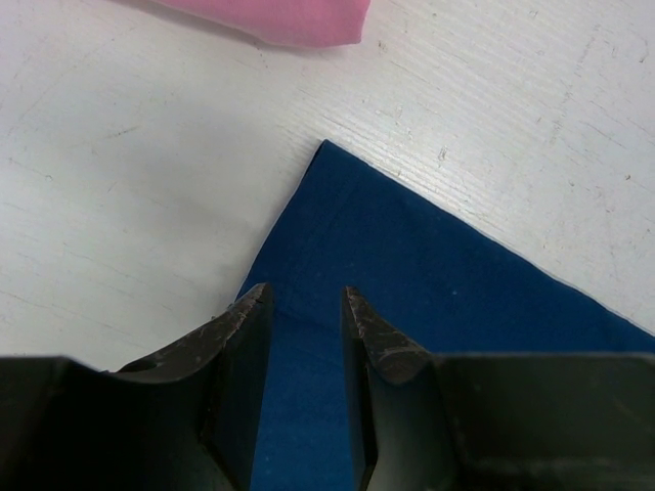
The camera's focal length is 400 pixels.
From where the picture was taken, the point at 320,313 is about 23 centimetres away.
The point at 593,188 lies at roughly 23 centimetres from the camera.
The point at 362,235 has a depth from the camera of 22 centimetres.
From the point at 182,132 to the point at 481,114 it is 16 centimetres.
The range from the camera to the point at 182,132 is 20 centimetres.
